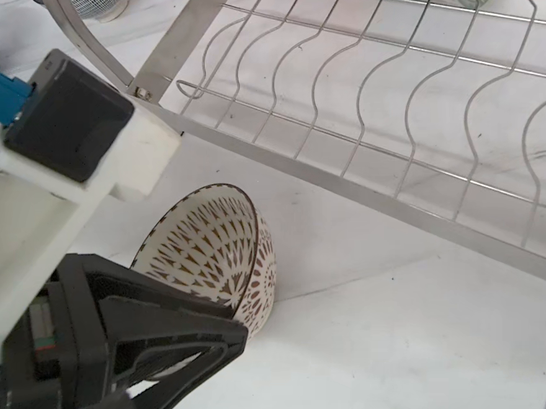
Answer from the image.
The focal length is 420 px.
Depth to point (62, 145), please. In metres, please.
0.142 m.
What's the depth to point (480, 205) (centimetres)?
26.2 cm.
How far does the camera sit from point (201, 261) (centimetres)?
28.6 cm.
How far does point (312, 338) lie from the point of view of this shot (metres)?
0.279 m.
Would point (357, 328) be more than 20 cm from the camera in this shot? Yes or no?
Yes.
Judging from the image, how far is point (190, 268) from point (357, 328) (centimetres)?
11.6 cm.
